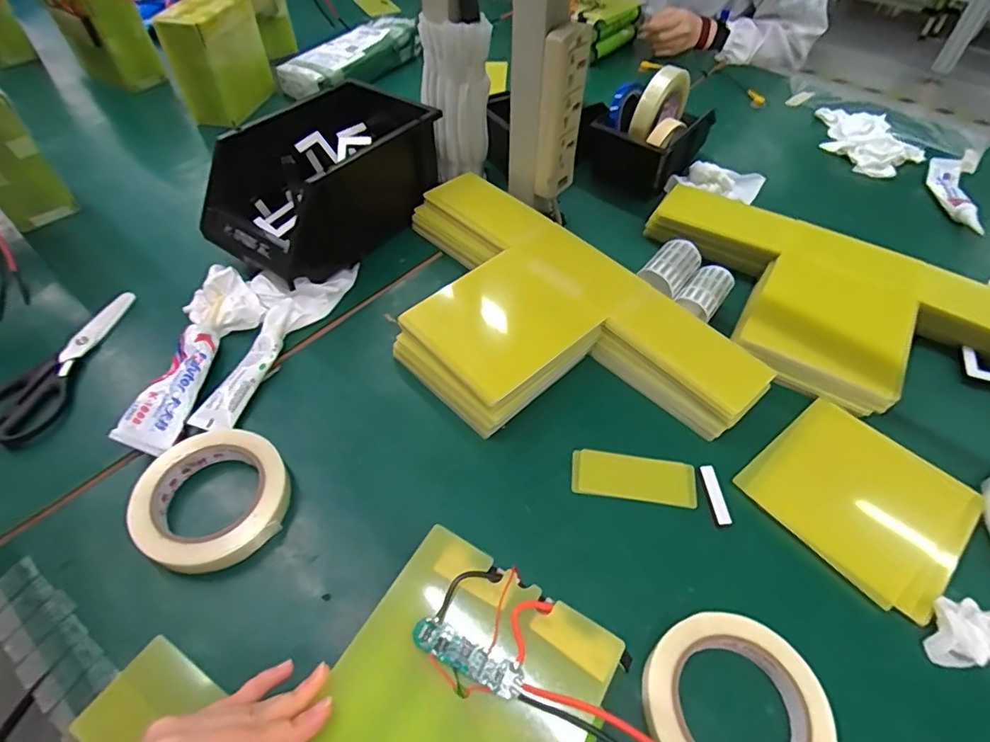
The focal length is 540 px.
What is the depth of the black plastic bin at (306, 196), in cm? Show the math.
Opposite edges: (200, 219), (440, 118)
Real span ≈ 30.9 cm
Span in pixels = √((440 − 200)² + (219 − 118)²) = 260 px
Depth = focal length × real span ÷ span in pixels = 540 × 30.9 ÷ 260 = 64.2 cm
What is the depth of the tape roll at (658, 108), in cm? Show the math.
Opposite edges: (676, 66), (643, 143)
Real span ≈ 11.0 cm
Span in pixels = √((676 − 643)² + (143 − 66)²) = 84 px
Depth = focal length × real span ÷ span in pixels = 540 × 11.0 ÷ 84 = 70.7 cm
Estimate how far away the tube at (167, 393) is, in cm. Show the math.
Opposite edges: (212, 336), (132, 448)
Real span ≈ 12.5 cm
Span in pixels = √((212 − 132)² + (448 − 336)²) = 138 px
Depth = focal length × real span ÷ span in pixels = 540 × 12.5 ÷ 138 = 48.9 cm
